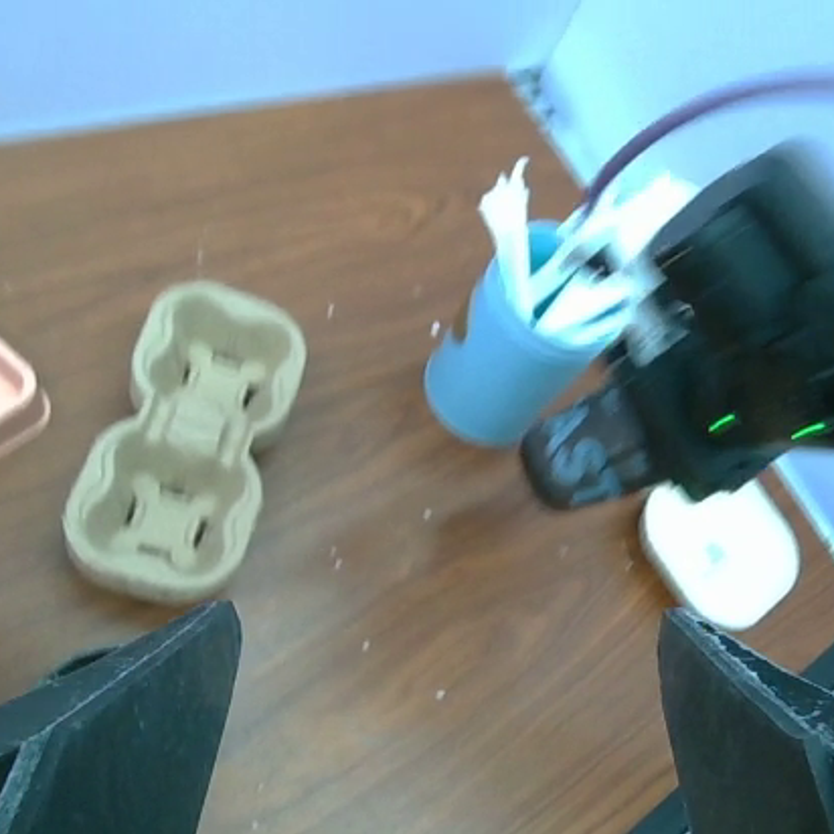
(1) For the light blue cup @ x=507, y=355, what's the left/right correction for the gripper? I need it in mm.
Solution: 24 right
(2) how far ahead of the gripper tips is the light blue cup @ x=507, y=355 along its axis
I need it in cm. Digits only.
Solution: 37.6
